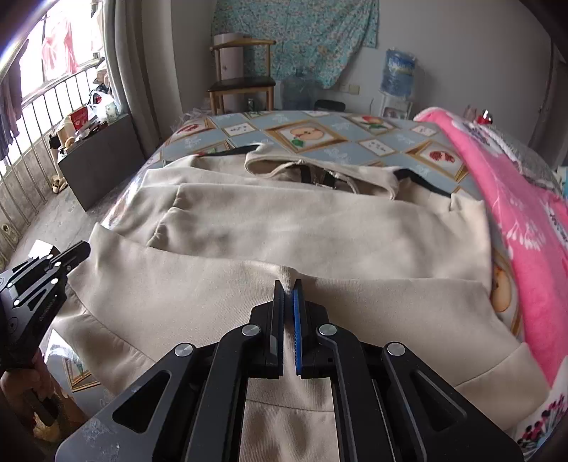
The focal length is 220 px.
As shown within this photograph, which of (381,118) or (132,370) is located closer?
(132,370)

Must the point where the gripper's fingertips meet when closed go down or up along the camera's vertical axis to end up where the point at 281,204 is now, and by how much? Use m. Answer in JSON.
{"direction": "up", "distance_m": 0.069}

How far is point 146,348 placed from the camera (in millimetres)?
119

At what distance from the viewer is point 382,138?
420 mm

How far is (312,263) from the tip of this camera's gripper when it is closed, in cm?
6.9

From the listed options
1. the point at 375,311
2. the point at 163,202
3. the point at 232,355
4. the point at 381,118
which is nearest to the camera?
the point at 232,355

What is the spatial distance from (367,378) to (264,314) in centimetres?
5.6

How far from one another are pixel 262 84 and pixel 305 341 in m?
1.343

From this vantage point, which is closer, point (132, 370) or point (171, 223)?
point (132, 370)

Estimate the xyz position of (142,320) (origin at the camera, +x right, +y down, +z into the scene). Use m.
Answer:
(-0.117, 0.069, 0.134)

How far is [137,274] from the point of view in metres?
0.160

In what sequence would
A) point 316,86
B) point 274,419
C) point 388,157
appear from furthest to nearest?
point 316,86
point 388,157
point 274,419

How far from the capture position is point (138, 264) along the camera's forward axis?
0.548ft

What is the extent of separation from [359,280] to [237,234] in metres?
0.130

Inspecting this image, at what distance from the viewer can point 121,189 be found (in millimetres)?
1049

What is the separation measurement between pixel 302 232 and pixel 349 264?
2.23 inches

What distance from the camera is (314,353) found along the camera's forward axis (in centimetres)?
7.2

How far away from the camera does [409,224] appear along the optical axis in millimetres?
218

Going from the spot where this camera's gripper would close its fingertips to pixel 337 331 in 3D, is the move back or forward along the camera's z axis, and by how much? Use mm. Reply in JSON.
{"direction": "back", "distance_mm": 51}

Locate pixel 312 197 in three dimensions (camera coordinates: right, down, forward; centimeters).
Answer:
(2.5, -4.1, 24.5)

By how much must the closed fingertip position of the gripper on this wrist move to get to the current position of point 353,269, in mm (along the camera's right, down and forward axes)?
(56, -3, 61)

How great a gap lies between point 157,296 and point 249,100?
185.9 cm

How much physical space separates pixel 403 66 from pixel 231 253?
176.6 cm

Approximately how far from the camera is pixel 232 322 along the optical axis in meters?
0.135

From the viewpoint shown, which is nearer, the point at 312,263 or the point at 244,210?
the point at 312,263

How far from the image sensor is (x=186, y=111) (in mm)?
1319

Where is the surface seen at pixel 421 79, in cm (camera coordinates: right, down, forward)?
(110.2, -129.0, 123.9)
